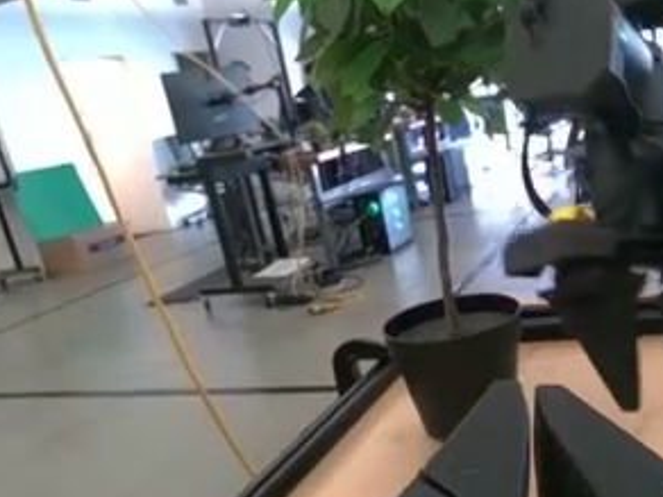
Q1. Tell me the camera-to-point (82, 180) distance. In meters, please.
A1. About 6.73m.

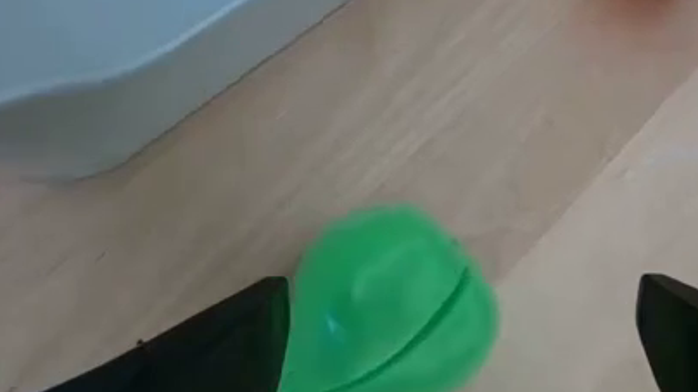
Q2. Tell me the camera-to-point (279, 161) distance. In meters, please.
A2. About 0.16m.

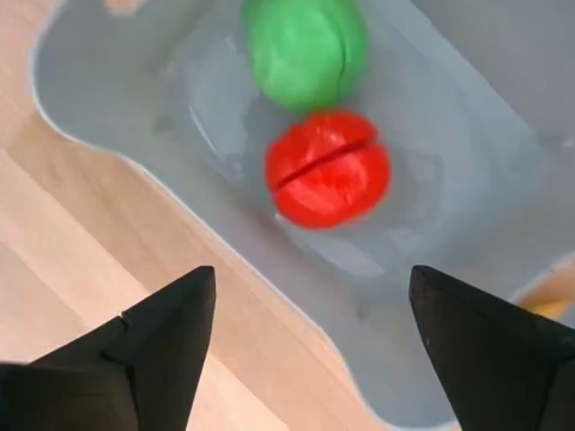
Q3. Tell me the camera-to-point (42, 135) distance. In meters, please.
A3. About 0.21m.

